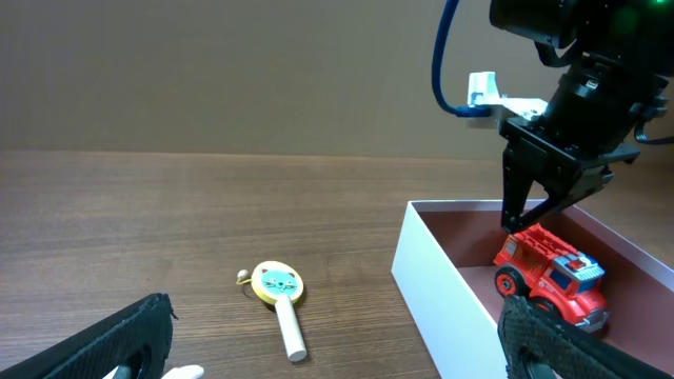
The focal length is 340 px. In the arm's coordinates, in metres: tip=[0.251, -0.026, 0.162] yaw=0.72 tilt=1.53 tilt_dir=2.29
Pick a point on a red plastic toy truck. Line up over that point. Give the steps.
Red plastic toy truck: pixel (549, 273)
Going straight down, the gripper lands: below the image
Error right in the image ~ 0.207 m
Error up in the image ~ 0.169 m
Image right, in the arm's axes = (cos(yaw), sin(yaw)) = (cos(0.72), sin(0.72)) = (0.752, 0.659)
Image up, in the arm's axes = (-sin(yaw), cos(yaw)) = (-0.659, 0.752)
Move = error right * image right + error up * image up = 0.207 * (0.752, 0.659) + 0.169 * (-0.659, 0.752) = (0.044, 0.264) m
Target = tip + move = (0.251, -0.026) + (0.044, 0.264) = (0.295, 0.238) m
Distance to move = sqrt(0.044**2 + 0.264**2) = 0.268 m
Lined up before moving (within 0.02 m)? 0.268 >= 0.02, so no
